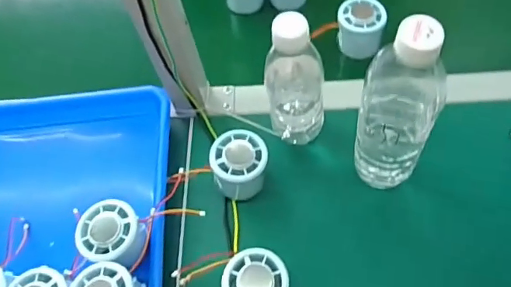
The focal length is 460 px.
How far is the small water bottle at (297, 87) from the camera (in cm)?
47.9
